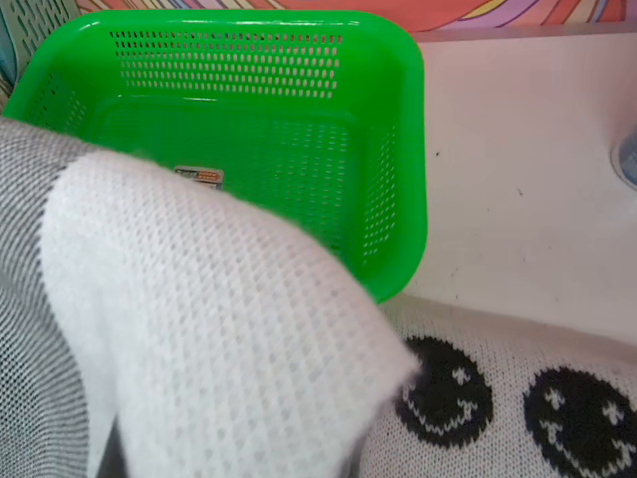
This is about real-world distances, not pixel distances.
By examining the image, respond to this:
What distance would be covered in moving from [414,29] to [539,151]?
19.8 centimetres

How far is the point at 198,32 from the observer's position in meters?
0.438

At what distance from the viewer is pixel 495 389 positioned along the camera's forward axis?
35.4 centimetres

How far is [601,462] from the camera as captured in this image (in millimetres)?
343

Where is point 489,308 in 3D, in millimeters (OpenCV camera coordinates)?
(124, 47, 427)

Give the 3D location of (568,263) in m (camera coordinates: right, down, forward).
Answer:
(0.189, 0.013, 0.450)

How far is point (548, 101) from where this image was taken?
1.705 ft

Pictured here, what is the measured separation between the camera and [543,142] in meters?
0.498

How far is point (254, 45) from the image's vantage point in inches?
17.71

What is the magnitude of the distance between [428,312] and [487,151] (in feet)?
0.543

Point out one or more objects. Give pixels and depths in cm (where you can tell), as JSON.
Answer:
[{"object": "green basket", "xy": [410, 133], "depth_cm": 38.0}, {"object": "small label", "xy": [198, 176]}, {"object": "tabletop", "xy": [539, 189], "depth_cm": 47.8}]

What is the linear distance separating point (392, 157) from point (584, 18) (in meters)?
0.347

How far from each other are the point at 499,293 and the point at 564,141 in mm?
164

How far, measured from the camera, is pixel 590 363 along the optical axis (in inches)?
14.66

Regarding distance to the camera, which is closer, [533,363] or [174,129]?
[533,363]

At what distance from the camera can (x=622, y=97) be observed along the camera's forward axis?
1.727 feet

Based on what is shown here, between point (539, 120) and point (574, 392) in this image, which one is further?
point (539, 120)

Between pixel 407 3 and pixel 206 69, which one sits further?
pixel 407 3
